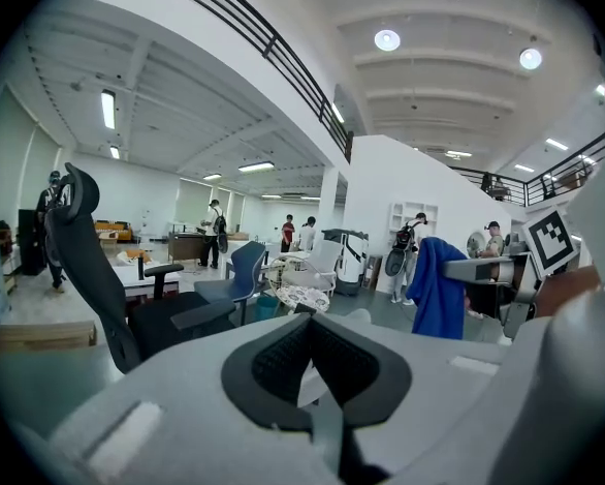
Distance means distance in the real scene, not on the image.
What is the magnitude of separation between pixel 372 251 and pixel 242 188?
4716 mm

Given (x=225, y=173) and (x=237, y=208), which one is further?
(x=237, y=208)

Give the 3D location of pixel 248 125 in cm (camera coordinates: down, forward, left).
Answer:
(-192.6, 214.7, 90.6)

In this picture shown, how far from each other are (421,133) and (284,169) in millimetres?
6416

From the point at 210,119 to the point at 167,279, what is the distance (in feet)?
8.347

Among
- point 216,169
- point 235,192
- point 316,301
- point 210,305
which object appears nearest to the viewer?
point 210,305

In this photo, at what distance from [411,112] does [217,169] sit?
23.820 ft

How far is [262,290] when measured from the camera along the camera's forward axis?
197.2 cm

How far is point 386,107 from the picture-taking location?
4.245 meters

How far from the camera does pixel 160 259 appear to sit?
3137 millimetres

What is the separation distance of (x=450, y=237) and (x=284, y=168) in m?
4.360

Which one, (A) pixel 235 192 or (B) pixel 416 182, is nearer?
(B) pixel 416 182

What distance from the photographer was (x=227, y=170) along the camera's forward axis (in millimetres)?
4371

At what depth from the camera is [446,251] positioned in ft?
0.580

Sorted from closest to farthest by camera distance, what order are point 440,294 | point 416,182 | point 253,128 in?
1. point 440,294
2. point 253,128
3. point 416,182

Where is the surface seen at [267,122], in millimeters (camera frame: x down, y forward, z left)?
(-1783, 1956, 524)

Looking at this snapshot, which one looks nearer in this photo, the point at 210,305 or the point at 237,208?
the point at 210,305

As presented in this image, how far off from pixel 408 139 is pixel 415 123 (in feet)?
3.921

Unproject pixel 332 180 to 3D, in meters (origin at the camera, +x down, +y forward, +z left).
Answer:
(-1.245, 2.966, -0.608)

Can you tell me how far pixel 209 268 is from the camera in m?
3.406

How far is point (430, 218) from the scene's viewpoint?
265.0 cm

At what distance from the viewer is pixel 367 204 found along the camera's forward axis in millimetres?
3361

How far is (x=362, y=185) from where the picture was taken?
3.434 metres
